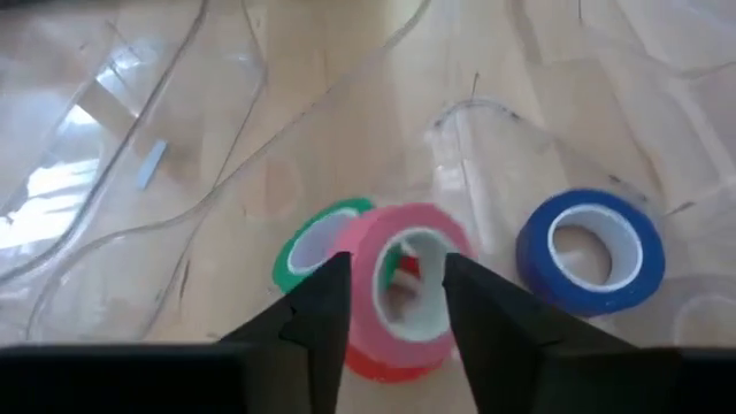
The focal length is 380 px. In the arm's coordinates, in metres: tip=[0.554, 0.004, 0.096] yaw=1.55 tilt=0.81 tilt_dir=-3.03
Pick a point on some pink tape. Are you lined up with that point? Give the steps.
Pink tape: at (409, 343)
Spot straight below the gripper: (412, 322)
Offset right in the picture ≈ 0.000 m
Offset up in the picture ≈ -0.017 m
Picture right, in the arm's axes = (cos(yaw), sin(yaw)) = (cos(1.55), sin(1.55)) = (0.021, 1.000)
Picture up, in the arm's axes = (-sin(yaw), cos(yaw)) = (-1.000, 0.021)
Move = offset right × picture right + offset up × picture up = 0.000 × (0.021, 1.000) + (-0.017) × (-1.000, 0.021) = (0.017, 0.000) m
Target = tip + move = (0.554, 0.004) + (0.017, 0.000) = (0.571, 0.004) m
Length of the move = √(0.017² + 0.000²) = 0.017 m
Lined up (within 0.02 m)? 0.017 < 0.02, so yes
